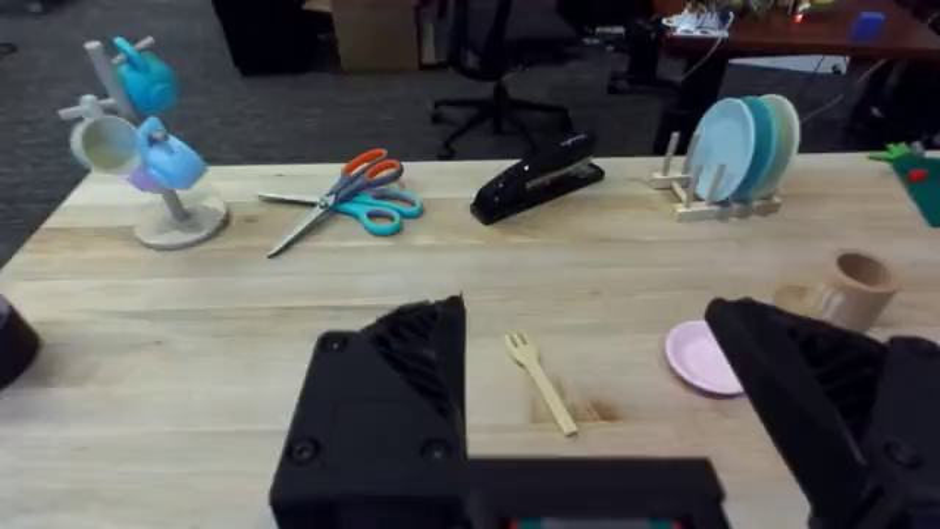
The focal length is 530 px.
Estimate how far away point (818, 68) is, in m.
2.943
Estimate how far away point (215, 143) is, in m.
2.486
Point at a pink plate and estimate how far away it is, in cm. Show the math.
Position in the image: (698, 357)
Edge pixels: (677, 324), (715, 394)
Apparent span = √((715 − 677)² + (394 − 324)²) = 80 px
True span ≈ 7.1 cm
Distance from the camera = focal length × true span ÷ apparent span = 530 × 7.1 ÷ 80 = 47.0 cm
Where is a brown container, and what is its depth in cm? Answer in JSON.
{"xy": [855, 287], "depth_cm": 45.9}
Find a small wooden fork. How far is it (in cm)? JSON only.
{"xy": [542, 384], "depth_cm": 45.6}
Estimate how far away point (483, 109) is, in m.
2.446
